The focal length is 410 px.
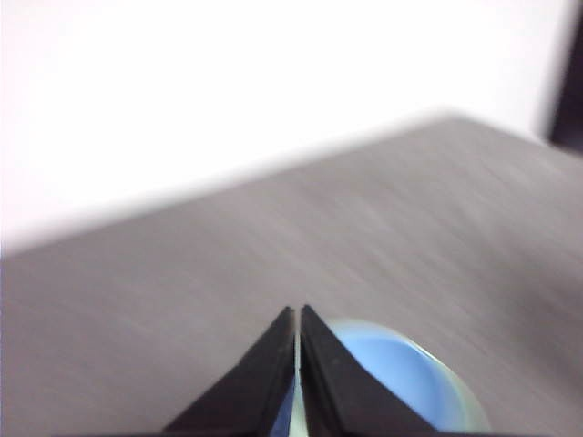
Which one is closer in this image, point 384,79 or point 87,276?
point 87,276

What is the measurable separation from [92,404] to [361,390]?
44.4 centimetres

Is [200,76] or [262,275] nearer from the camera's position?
[262,275]

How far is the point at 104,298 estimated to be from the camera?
1.811ft

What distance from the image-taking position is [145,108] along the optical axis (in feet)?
2.17

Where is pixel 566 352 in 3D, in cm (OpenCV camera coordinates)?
(32.0, 16.0, 49.6)

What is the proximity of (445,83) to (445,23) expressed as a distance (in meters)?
0.14

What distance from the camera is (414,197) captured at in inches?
30.78

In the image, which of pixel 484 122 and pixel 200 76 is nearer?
pixel 200 76

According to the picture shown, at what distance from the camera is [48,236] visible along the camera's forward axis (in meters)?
0.66

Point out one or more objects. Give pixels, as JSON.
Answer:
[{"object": "bowl", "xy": [392, 382]}]

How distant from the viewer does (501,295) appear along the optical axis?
0.57m

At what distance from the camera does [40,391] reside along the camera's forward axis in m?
0.44

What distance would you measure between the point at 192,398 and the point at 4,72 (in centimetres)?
47.5

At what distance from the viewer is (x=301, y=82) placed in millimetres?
810

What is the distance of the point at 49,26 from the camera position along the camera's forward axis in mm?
538

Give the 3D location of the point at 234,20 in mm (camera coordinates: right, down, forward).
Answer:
(-104, -325, 678)

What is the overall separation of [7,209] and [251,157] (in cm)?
41.2
